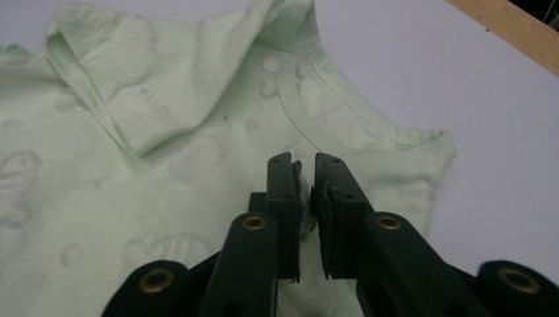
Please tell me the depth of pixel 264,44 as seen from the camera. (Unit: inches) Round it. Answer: around 6 inches
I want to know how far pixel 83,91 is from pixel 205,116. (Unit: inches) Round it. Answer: around 2 inches
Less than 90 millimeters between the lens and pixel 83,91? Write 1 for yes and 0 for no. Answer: 0
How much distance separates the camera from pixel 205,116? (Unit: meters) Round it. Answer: around 0.13 meters
